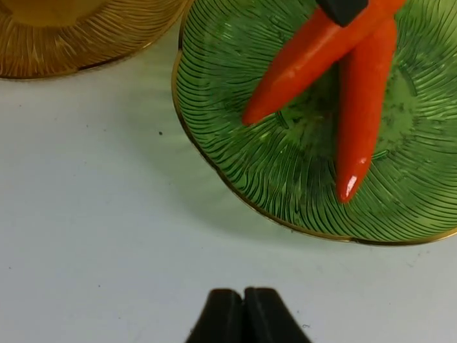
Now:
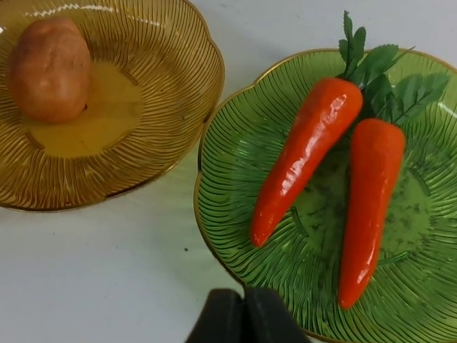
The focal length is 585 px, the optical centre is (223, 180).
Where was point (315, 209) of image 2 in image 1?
[296, 102]
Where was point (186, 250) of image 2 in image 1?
[160, 133]
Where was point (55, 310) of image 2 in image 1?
[21, 184]
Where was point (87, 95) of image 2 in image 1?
out of view
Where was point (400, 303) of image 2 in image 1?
[374, 200]
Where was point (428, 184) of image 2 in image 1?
[415, 83]
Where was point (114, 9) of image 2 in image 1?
out of view
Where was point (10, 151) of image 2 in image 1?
out of view
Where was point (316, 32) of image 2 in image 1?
out of view
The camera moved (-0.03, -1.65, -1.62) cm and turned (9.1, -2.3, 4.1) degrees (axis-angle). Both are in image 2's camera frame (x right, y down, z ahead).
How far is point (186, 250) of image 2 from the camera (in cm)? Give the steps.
Same point in image 1: (160, 133)
Lens distortion: small
Without the rotation = (160, 133) rotated by (-9.1, 2.3, -4.1) degrees = (184, 230)
Disparity in y = 230 − 250 = -20 px
Pixels from centre = 230 − 180 = 50 px
Depth = (focal length × move down − pixels from centre × move ahead) / disparity = (585 × (-1.65) − 50 × (-1.62)) / (-20) = (-965.25 − (-81)) / (-20) = -884.25 / (-20) = 44.2 cm
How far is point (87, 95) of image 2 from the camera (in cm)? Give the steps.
Same point in image 1: out of view, so can't triangulate
Depth by eye ≈ 51.9 cm
